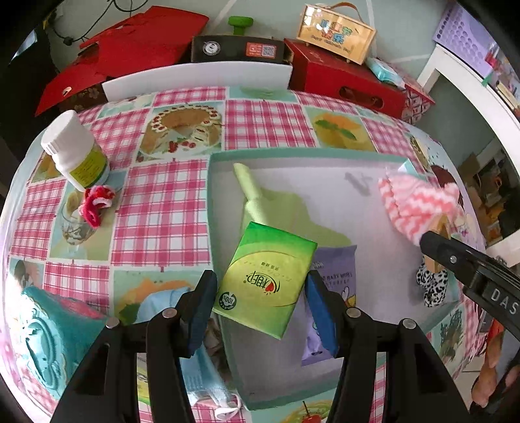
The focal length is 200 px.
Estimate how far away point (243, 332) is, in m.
0.15
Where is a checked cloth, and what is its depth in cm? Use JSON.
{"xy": [162, 208], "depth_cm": 18.8}
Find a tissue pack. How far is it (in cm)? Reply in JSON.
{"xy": [265, 280], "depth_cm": 11.1}
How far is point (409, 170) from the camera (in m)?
0.24
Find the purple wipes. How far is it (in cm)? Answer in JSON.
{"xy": [335, 270], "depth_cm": 15.0}
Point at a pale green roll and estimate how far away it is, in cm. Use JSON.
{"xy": [250, 189], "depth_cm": 18.3}
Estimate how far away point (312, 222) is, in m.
0.20
